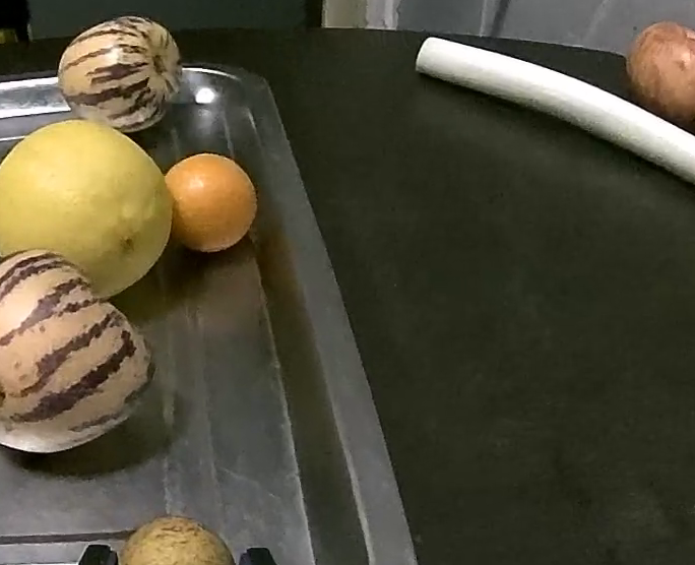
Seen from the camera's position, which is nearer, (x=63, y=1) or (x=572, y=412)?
(x=572, y=412)

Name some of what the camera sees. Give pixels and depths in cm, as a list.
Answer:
- steel tray (272, 336): 23.5 cm
- big yellow citrus (81, 204): 20.6 cm
- apple (679, 70): 39.6 cm
- leek stalk (618, 123): 36.8 cm

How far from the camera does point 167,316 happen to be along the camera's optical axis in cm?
23.8

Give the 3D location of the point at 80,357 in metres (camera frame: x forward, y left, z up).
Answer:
(0.165, 0.060, -0.016)

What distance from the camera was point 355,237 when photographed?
0.285 meters

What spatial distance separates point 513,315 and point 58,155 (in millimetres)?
157

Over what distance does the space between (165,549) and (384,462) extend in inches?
2.72

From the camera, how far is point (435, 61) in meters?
0.403

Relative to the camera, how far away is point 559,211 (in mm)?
321

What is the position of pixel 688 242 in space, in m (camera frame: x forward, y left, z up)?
(0.319, -0.154, 0.022)

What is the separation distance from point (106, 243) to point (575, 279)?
17.2 cm

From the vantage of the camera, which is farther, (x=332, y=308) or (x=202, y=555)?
(x=332, y=308)

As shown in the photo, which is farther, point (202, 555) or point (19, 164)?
point (19, 164)

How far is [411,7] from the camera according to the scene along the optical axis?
745 mm

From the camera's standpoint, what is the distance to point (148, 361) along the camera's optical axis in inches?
7.28

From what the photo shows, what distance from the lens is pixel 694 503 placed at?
0.206 m

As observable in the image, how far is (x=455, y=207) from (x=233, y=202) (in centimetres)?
10.4

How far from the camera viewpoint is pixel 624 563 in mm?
187
